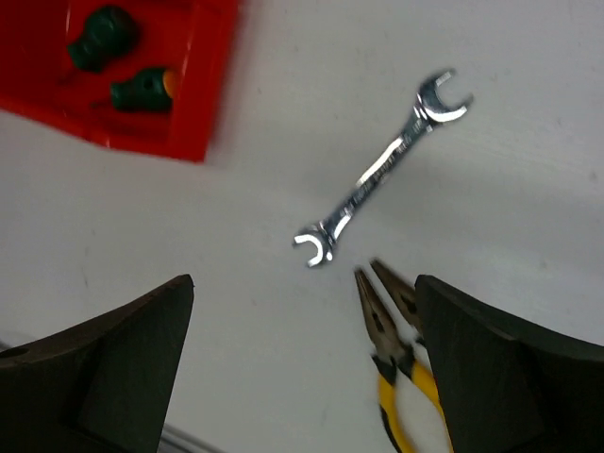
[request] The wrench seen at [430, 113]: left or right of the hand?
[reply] Should be right.
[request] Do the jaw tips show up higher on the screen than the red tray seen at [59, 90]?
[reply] No.
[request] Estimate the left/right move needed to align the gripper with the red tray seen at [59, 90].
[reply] Probably 21.6 cm to the left.
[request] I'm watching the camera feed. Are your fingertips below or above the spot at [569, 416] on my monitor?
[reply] The fingertips appear above the spot at [569, 416] in the image.
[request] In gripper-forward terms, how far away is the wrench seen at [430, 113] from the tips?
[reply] Something like 14.4 cm.
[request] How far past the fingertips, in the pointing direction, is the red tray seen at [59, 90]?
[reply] Roughly 23.1 cm ahead of the tips.
